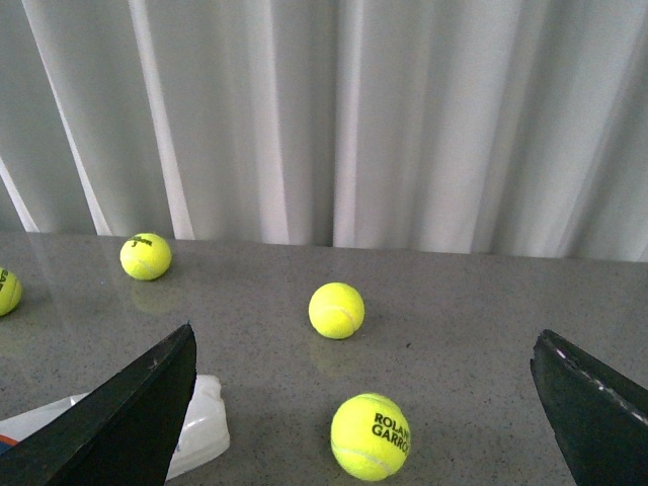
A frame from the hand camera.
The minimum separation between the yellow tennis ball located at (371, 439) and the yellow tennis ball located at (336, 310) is 12.1 cm.
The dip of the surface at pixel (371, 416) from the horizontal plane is 6 deg.
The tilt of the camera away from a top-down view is 61 deg.
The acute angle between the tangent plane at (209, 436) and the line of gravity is 6 deg.
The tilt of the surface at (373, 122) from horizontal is 85 deg.
